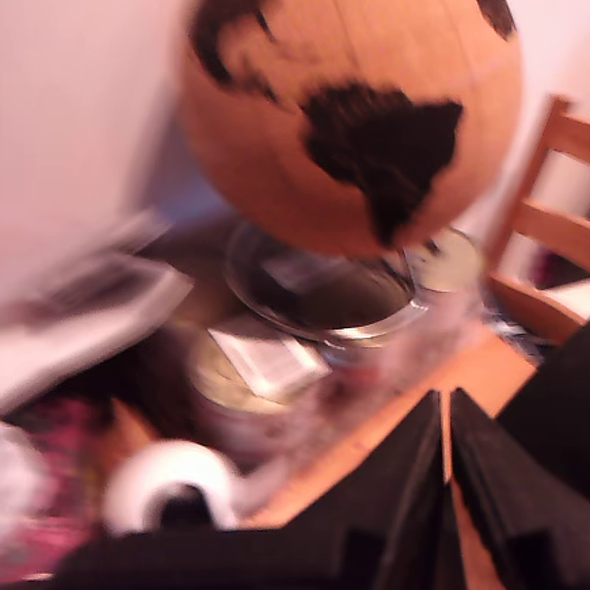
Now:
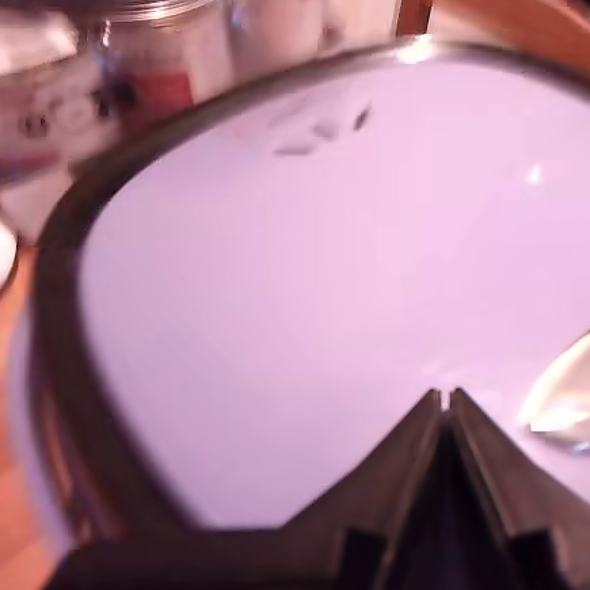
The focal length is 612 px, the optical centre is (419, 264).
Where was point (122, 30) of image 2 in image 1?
[345, 351]
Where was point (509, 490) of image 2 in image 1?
on the gripper
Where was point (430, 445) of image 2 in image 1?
on the gripper
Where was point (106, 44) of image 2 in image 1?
[332, 362]
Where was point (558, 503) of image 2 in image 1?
on the gripper
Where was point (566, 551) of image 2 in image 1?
on the gripper
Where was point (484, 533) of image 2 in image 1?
on the gripper
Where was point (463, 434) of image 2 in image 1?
on the gripper
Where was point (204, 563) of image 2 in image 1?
on the gripper
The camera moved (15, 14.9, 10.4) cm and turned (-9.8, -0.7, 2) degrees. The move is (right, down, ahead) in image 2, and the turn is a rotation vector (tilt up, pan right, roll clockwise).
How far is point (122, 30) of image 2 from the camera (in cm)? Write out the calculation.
Same point in image 1: (345, 351)
Lens distortion: small
Corrected for the turn = (345, 351) rotated by (9.8, 0.7, -2) degrees = (355, 248)
Shift in x = 355 - 122 = 233 px
Pixels from centre = 355 - 419 = -64 px
Depth = (focal length * move right - pixels from centre * move ahead) / shift = (612 * 15 - (-64) * 10.4) / 233 = (9180 - (-665.6)) / 233 = 9845.6 / 233 = 42.3 cm
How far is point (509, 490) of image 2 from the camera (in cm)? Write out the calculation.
Same point in image 1: it moves with the camera, so can't triangulate
Estimated depth ~ 8.8 cm
